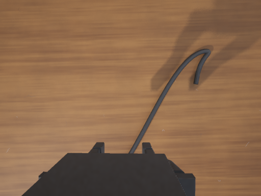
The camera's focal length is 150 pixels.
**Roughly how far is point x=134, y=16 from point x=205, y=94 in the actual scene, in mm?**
148

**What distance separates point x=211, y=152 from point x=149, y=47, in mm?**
177

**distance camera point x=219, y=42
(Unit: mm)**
202

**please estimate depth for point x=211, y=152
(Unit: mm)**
212

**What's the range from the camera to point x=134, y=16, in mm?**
200

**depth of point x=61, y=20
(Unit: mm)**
201

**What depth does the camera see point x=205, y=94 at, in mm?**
206

